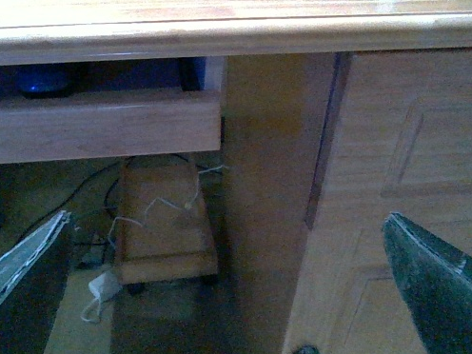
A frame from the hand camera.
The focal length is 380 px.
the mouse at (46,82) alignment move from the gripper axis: 12.1cm left / 3.5cm down.
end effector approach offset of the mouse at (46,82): 19.5cm.
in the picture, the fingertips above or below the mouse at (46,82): Below.
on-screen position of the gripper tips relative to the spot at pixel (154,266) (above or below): Above.
